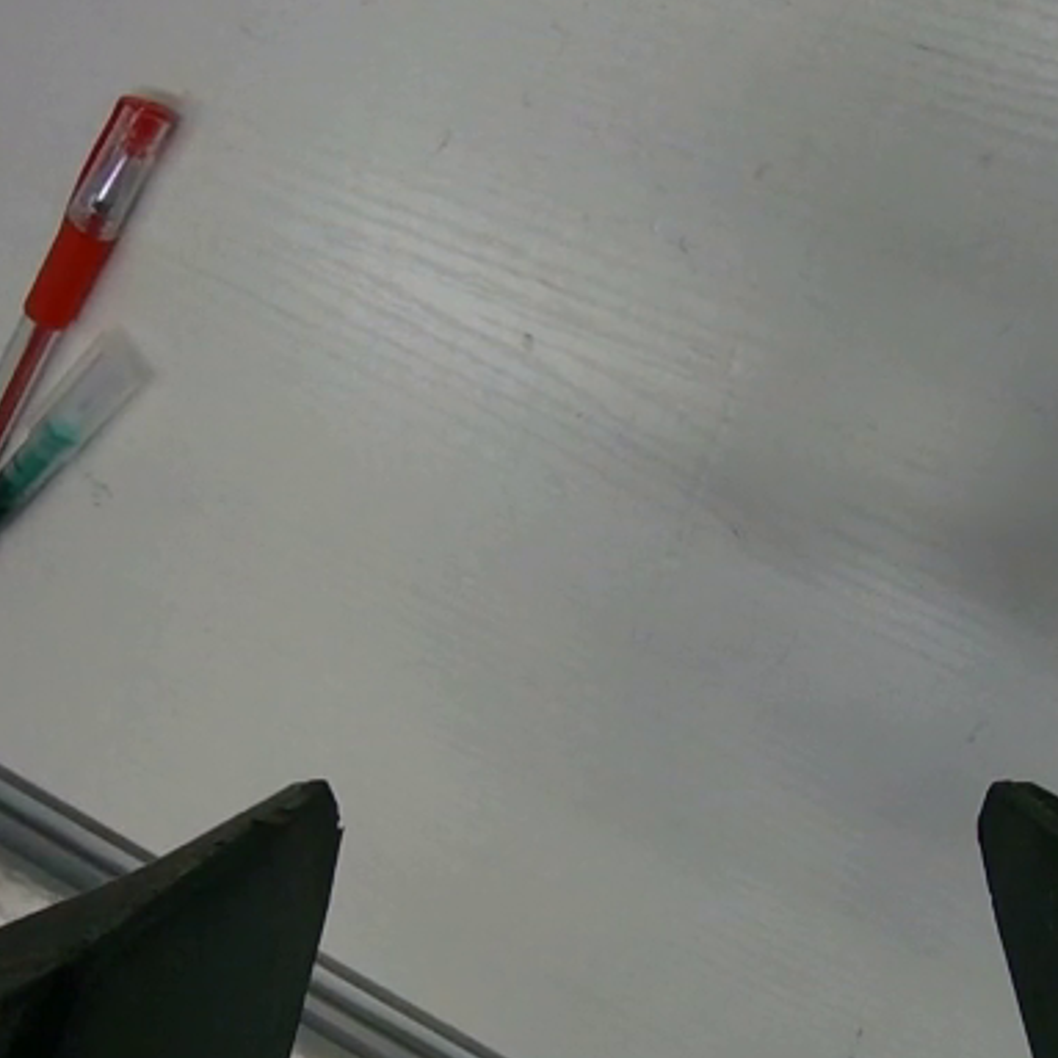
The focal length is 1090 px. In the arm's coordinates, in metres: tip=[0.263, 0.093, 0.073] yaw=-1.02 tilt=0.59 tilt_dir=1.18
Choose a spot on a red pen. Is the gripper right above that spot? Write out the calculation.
Red pen: pixel (142, 122)
Where the gripper would land: (813, 611)
Offset right in the picture: about -0.152 m
Offset up in the picture: about 0.096 m
Picture right, in the arm's axes = (cos(yaw), sin(yaw)) = (cos(-1.02), sin(-1.02)) = (0.523, -0.852)
Picture up, in the arm's axes = (-sin(yaw), cos(yaw)) = (0.852, 0.523)
Move = offset right * picture right + offset up * picture up = -0.152 * (0.523, -0.852) + 0.096 * (0.852, 0.523) = (0.002, 0.180) m
Target = tip + move = (0.263, 0.093) + (0.002, 0.180) = (0.265, 0.273) m
Length of the move = sqrt(0.002^2 + 0.180^2) = 0.180 m
Lined up (within 0.02 m)? 0.180 >= 0.02, so no
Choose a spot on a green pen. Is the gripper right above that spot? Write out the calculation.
Green pen: pixel (106, 379)
Where the gripper would land: (813, 611)
Offset right in the picture: about -0.177 m
Offset up in the picture: about 0.040 m
Picture right, in the arm's axes = (cos(yaw), sin(yaw)) = (cos(-1.02), sin(-1.02)) = (0.523, -0.852)
Picture up, in the arm's axes = (-sin(yaw), cos(yaw)) = (0.852, 0.523)
Move = offset right * picture right + offset up * picture up = -0.177 * (0.523, -0.852) + 0.040 * (0.852, 0.523) = (-0.058, 0.172) m
Target = tip + move = (0.263, 0.093) + (-0.058, 0.172) = (0.205, 0.265) m
Length of the move = sqrt((-0.058)^2 + 0.172^2) = 0.182 m
Lined up (within 0.02 m)? 0.182 >= 0.02, so no
